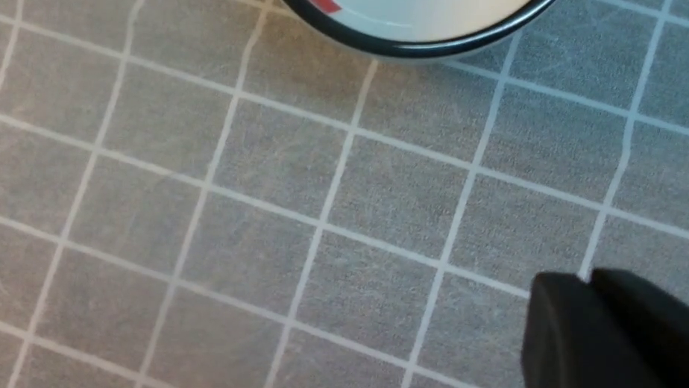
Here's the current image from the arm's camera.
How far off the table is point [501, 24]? 5cm.
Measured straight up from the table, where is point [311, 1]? 5cm.
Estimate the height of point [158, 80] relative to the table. 0cm.
